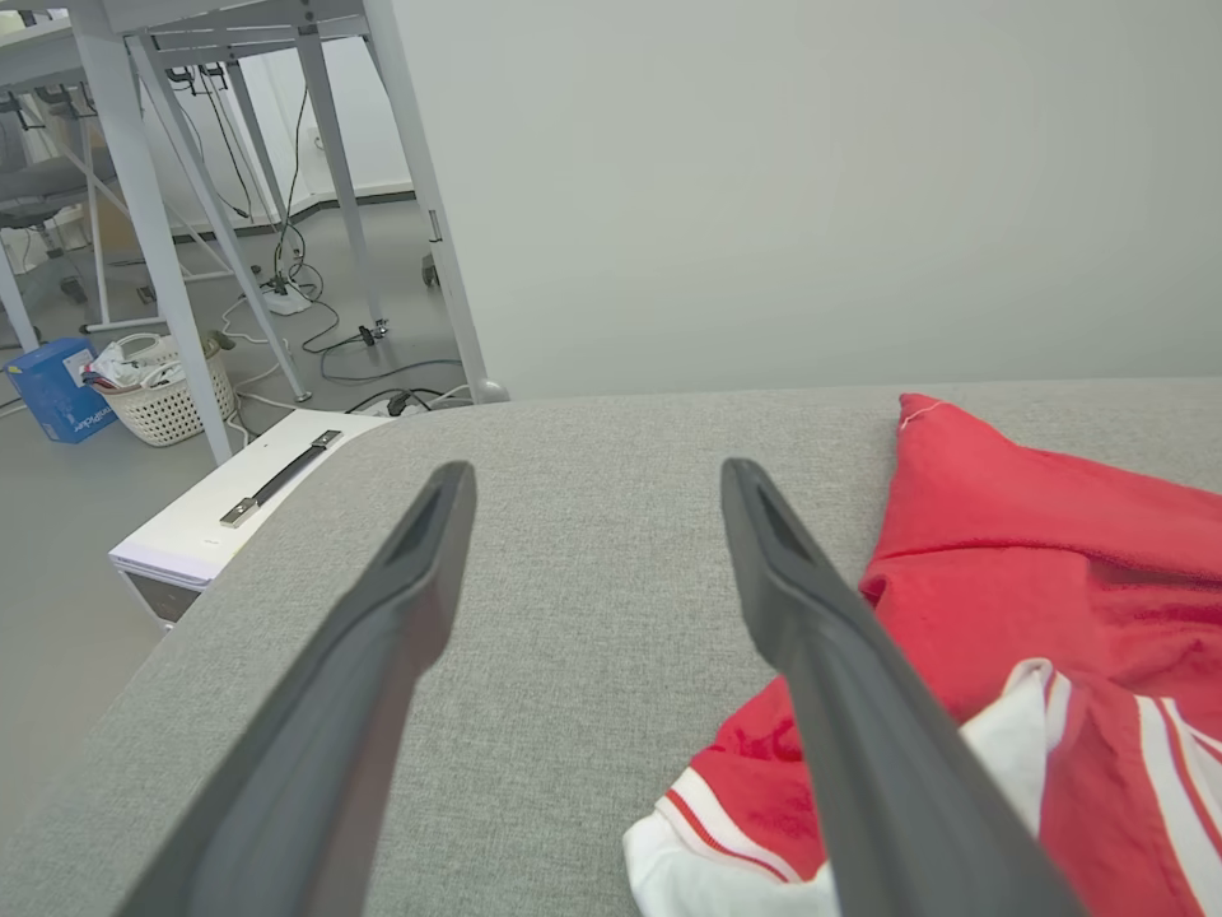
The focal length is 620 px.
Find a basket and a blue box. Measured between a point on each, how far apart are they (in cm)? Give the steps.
Basket: at (157, 412), depth ≈ 126.6 cm
Blue box: at (71, 412), depth ≈ 135.4 cm
Offset in the image plane ≈ 25.9 cm
Depth offset = 135.4 - 126.6 = 8.8 cm
Straight-line distance = √(offset in the image plane² + depth offset²) = √(25.9² + 8.8²) = 27.4 cm
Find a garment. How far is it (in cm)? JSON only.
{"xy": [1096, 590], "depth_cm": 22.3}
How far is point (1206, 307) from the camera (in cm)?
53.6
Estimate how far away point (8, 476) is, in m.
1.332
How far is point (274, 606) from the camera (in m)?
0.343
